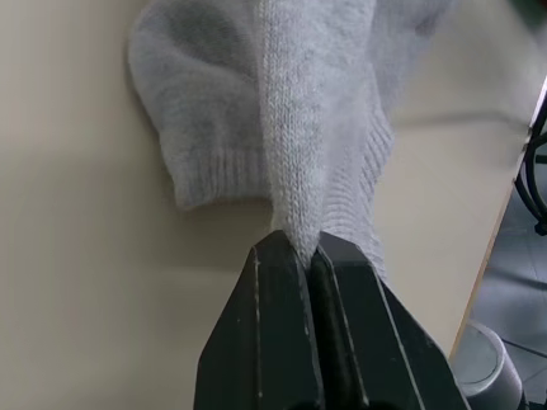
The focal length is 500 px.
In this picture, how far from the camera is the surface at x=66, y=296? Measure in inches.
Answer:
The depth is 3.9 inches.
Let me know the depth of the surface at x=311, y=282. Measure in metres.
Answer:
0.077 metres or so.
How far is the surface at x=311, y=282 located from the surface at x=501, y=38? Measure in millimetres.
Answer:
Close to 238 millimetres.
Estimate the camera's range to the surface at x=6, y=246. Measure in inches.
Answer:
Somewhere near 3.8 inches.
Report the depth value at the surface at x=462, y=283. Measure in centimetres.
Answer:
Roughly 19.8 centimetres from the viewpoint.
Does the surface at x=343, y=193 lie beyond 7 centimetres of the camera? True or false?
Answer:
True.
